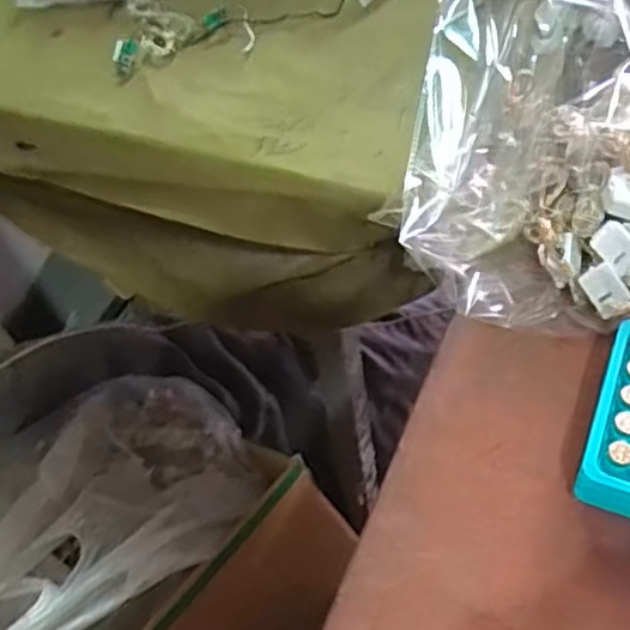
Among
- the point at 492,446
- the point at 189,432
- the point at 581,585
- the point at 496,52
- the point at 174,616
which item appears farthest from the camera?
the point at 189,432

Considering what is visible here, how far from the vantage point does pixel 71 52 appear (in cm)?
58.2

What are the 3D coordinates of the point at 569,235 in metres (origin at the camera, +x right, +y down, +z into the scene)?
(0.146, -0.046, 0.429)

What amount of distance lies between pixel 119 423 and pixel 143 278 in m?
0.16

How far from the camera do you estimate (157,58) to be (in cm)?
55.0

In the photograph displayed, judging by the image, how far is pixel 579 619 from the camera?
1.058 feet

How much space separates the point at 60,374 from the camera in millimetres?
849

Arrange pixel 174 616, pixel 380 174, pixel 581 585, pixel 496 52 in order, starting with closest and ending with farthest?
pixel 581 585, pixel 380 174, pixel 496 52, pixel 174 616

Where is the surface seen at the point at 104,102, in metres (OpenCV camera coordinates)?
(-0.139, -0.142, 0.526)

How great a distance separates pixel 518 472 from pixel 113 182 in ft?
1.05

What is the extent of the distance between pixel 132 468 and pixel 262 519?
0.467 ft

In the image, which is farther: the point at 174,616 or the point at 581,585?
the point at 174,616

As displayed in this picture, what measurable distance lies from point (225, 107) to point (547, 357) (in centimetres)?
26.3

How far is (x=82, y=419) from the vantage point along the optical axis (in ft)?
2.41

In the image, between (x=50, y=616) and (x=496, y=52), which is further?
(x=496, y=52)

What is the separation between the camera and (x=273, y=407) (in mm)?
877

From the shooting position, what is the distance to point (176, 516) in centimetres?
54.9

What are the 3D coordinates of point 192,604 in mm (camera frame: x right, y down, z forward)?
(-90, 215, 589)

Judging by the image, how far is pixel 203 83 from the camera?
52.9 cm

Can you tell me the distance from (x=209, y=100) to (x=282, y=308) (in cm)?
15.9

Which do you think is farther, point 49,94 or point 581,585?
point 49,94

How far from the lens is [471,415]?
0.39 metres

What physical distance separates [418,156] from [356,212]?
4.8cm
